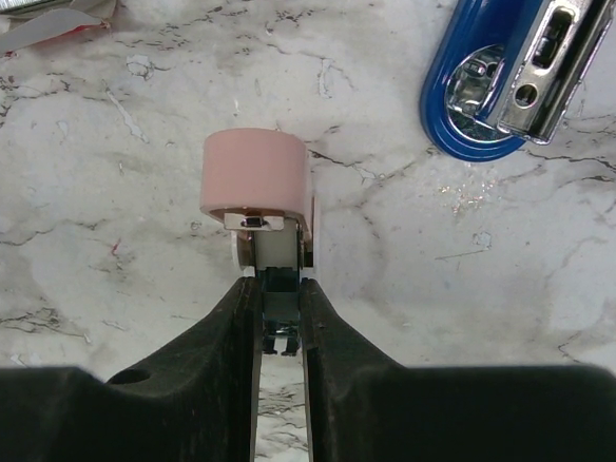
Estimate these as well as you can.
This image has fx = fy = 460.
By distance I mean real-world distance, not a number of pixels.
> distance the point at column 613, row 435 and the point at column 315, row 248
129 millimeters
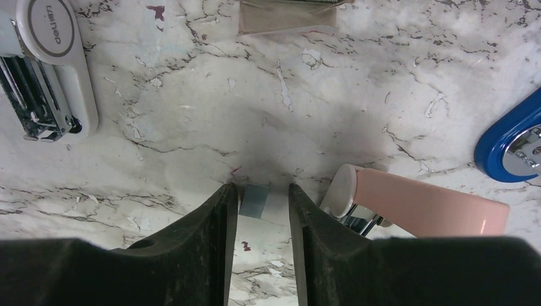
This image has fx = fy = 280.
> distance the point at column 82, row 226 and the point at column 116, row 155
67 millimeters
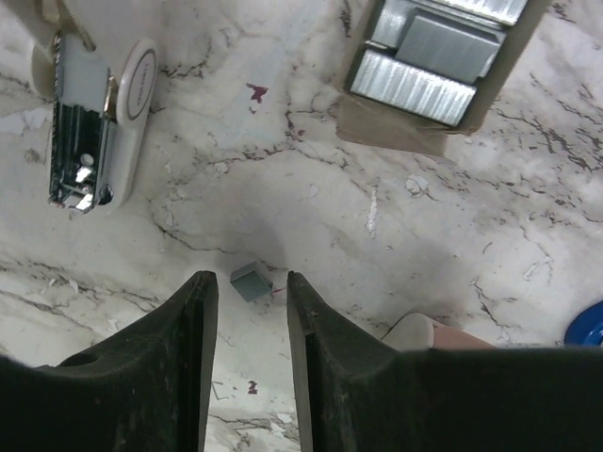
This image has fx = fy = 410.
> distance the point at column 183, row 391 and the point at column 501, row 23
122 millimeters
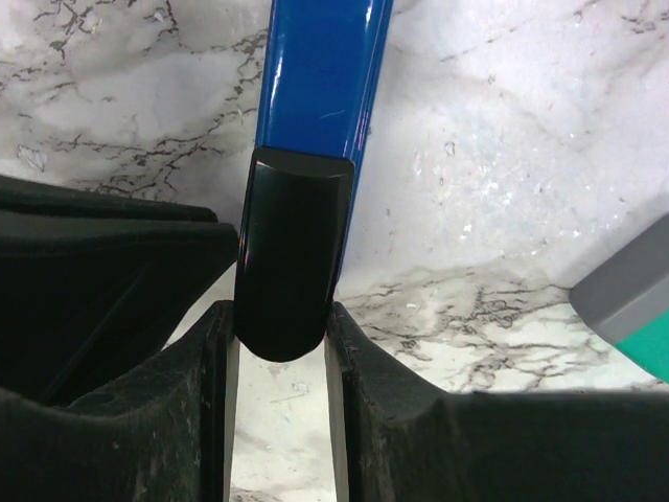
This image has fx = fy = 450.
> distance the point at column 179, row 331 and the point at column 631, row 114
175 millimeters
